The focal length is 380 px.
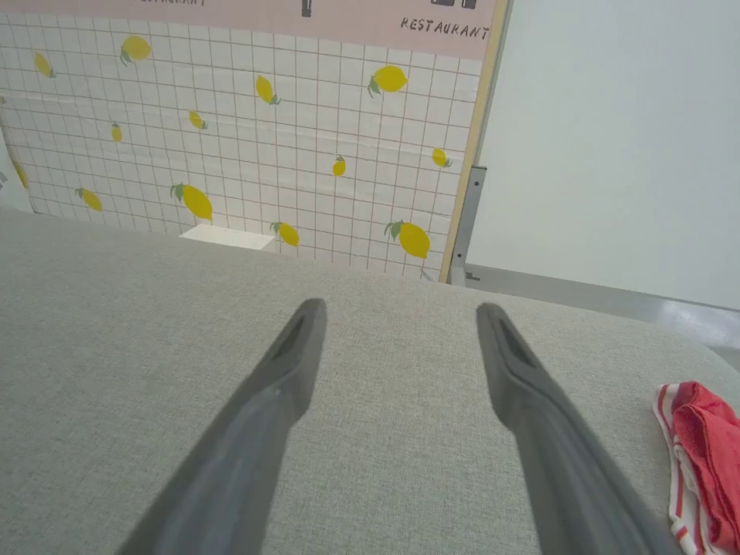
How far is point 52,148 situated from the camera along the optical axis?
106.5 centimetres

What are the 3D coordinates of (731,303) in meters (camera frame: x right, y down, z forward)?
(1.088, 0.078, 1.068)

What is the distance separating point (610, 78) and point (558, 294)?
61.3cm

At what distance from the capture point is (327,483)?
0.760 feet

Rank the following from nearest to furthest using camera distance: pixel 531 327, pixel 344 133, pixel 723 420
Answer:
pixel 723 420, pixel 531 327, pixel 344 133

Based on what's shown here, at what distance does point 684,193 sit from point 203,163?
4.151 feet

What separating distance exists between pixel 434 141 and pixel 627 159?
0.53 meters

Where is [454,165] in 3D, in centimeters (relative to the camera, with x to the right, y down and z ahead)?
(19.7, -25.8, 87.1)

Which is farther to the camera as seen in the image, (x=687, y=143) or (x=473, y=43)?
(x=687, y=143)

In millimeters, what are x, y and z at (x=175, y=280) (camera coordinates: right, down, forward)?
(-203, 3, 407)

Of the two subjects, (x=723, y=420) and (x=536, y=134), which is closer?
(x=723, y=420)

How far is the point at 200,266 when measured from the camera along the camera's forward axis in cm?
44.4

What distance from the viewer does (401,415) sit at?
27.9 cm

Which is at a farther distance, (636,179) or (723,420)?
(636,179)

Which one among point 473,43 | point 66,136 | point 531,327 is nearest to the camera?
point 531,327

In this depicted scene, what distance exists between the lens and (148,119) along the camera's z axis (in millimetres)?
967

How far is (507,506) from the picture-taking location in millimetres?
227

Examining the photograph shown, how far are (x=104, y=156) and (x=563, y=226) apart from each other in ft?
4.21

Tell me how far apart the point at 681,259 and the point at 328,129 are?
1.04m

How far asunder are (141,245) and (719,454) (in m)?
0.59

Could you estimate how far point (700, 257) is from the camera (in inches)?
40.35

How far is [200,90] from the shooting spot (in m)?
0.91

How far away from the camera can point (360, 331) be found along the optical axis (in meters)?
0.36
